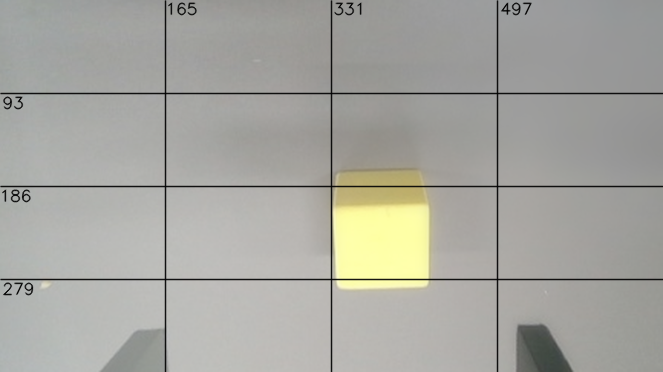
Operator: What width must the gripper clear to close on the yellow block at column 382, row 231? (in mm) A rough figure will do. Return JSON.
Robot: {"answer_mm": 51}
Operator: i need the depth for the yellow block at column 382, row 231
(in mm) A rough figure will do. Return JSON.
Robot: {"answer_mm": 308}
